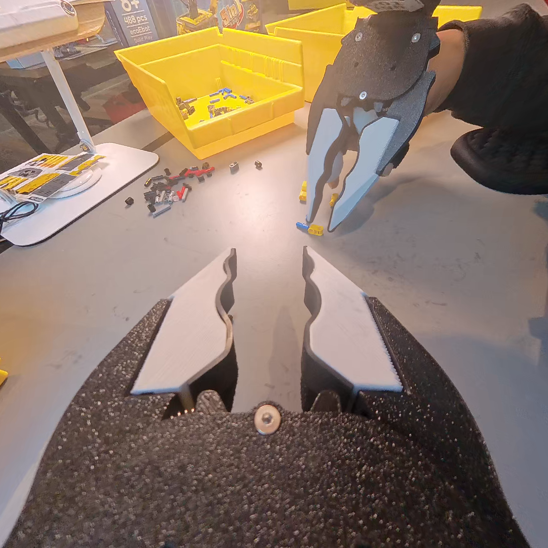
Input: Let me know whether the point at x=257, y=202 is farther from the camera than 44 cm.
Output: no
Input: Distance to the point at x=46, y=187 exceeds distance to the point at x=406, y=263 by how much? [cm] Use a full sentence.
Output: From the camera, the point at x=46, y=187 is more distant than the point at x=406, y=263 by 11.4 cm.
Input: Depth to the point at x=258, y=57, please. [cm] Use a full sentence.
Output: In this image, the depth of the point at x=258, y=57 is roughly 40.8 cm.
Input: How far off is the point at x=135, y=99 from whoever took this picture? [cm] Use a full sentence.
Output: The point at x=135, y=99 lies at roughly 180.9 cm from the camera.
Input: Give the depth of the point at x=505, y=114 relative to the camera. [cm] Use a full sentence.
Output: Measured from the camera, the point at x=505, y=114 is 22.6 cm away.
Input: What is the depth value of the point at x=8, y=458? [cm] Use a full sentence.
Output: The picture puts the point at x=8, y=458 at a depth of 15.2 cm.
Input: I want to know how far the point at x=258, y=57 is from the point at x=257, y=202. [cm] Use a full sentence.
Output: A string stretched from the point at x=258, y=57 to the point at x=257, y=202 would measure 31.6 cm.
